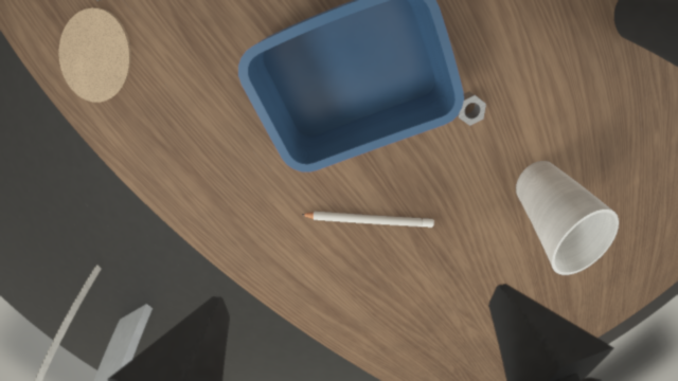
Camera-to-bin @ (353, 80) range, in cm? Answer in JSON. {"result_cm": 27.1}
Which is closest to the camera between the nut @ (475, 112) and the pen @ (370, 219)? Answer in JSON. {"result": "nut"}
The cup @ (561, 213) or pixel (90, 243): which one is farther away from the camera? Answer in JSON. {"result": "pixel (90, 243)"}
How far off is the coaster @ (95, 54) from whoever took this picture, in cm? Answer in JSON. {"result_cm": 23.9}
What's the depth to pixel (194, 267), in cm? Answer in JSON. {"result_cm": 173.3}
